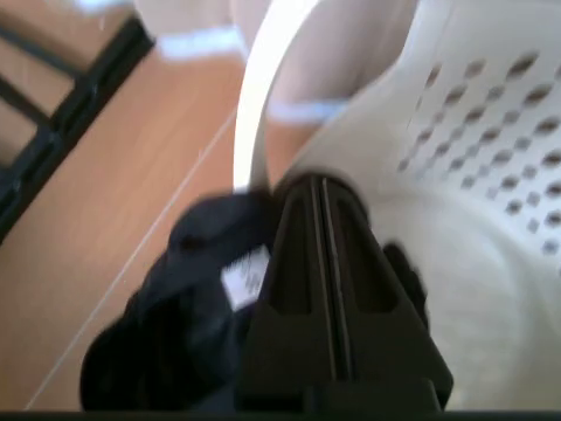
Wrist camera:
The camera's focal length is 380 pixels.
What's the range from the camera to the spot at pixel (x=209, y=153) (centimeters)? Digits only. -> 54.2
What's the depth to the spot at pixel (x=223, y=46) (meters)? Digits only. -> 0.581
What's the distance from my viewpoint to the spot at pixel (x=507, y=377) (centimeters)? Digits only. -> 43.0
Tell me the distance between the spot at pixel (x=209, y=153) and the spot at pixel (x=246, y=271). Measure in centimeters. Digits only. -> 40.5
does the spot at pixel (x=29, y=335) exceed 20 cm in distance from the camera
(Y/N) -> Y
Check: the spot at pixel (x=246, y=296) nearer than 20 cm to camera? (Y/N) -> Y
